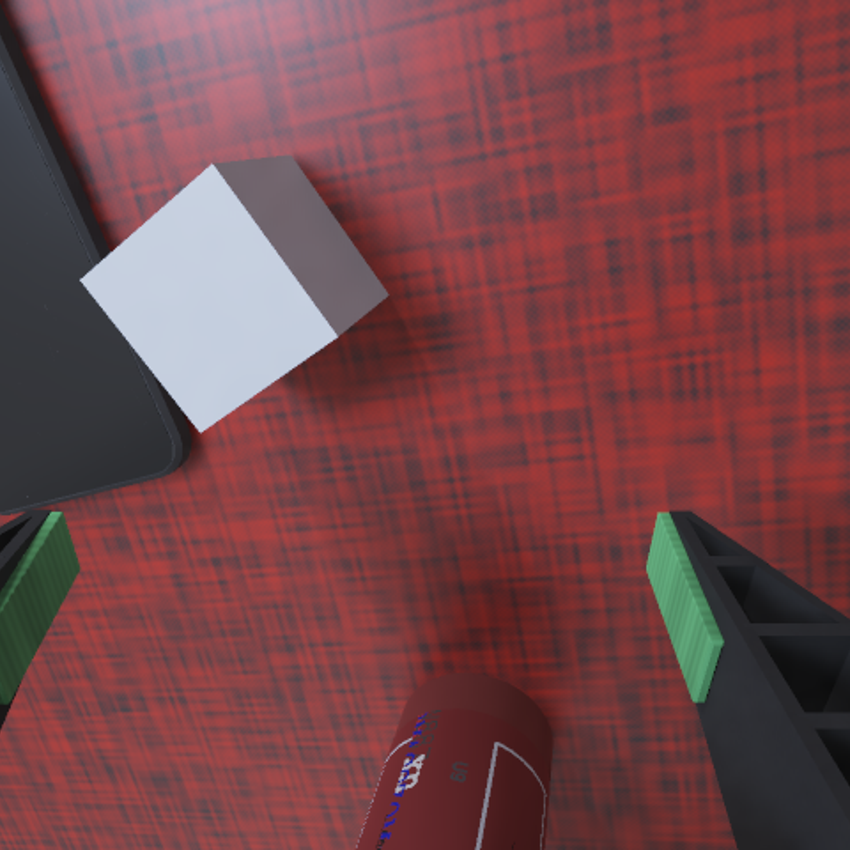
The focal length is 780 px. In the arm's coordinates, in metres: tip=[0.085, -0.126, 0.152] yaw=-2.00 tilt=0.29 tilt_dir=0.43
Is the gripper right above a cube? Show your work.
Cube: at (234, 284)
Spot straight below the gripper: (431, 422)
Offset right in the image ≈ -0.032 m
Offset up in the image ≈ 0.041 m
Image right, in the arm's axes = (cos(yaw), sin(yaw)) = (cos(-2.00), sin(-2.00)) = (-0.416, -0.909)
Image up, in the arm's axes = (-sin(yaw), cos(yaw)) = (0.909, -0.416)
Move = offset right × image right + offset up × image up = -0.032 × (-0.416, -0.909) + 0.041 × (0.909, -0.416) = (0.051, 0.012) m
New position = tip + move = (0.085, -0.126) + (0.051, 0.012) = (0.136, -0.114) m
Length of the move = √(0.051² + 0.012²) = 0.052 m
Lined up (within 0.02 m)? 0.052 ≥ 0.02, so no
